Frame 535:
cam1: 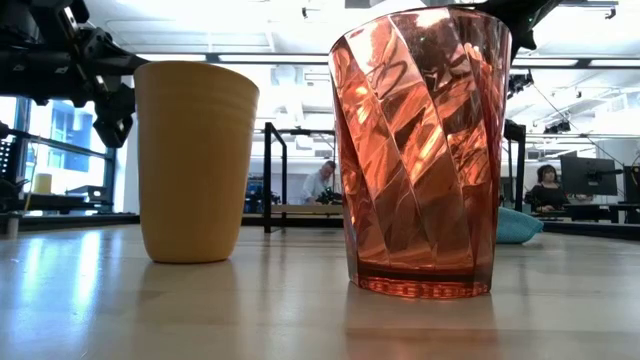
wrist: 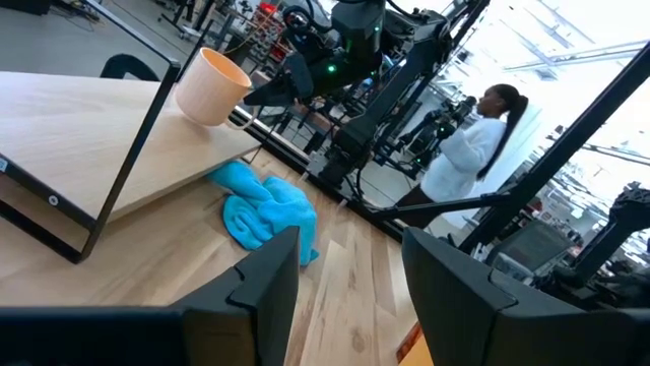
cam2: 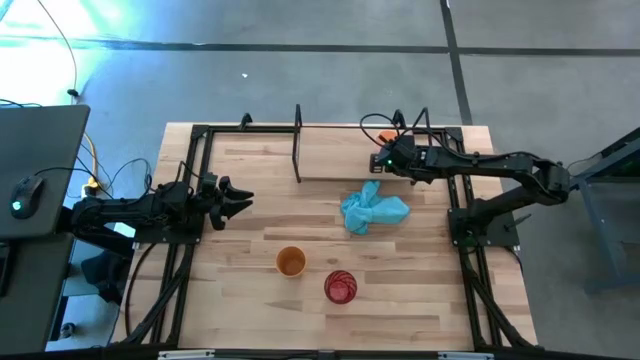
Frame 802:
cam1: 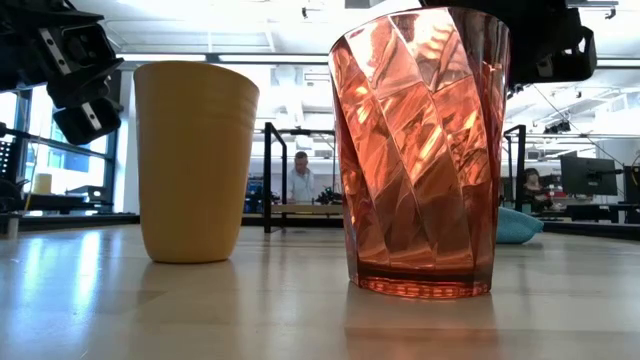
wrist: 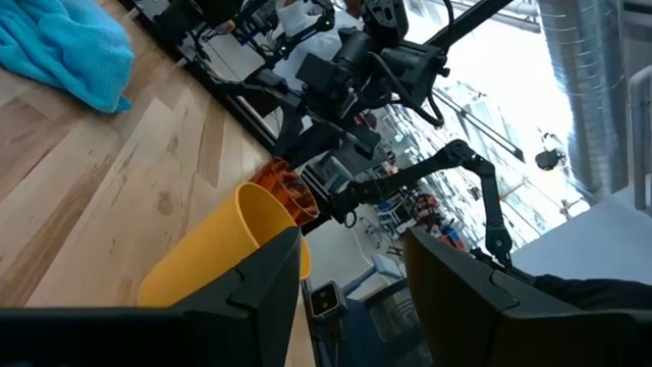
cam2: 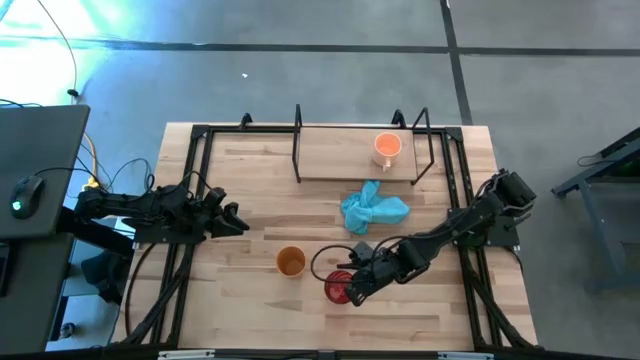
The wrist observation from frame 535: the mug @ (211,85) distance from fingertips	439 mm.
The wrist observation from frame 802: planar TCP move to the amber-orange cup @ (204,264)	97 mm left, then 74 mm down.
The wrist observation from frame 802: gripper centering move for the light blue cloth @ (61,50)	267 mm left, then 71 mm up.
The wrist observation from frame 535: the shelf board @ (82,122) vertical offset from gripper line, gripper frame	3 mm up.
